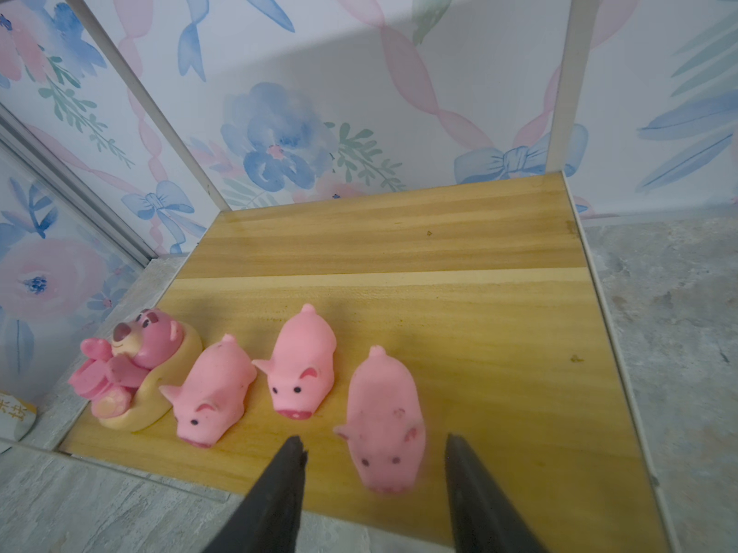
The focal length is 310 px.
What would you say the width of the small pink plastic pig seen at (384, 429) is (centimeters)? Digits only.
3.1
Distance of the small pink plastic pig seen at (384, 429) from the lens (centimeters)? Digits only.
11.3
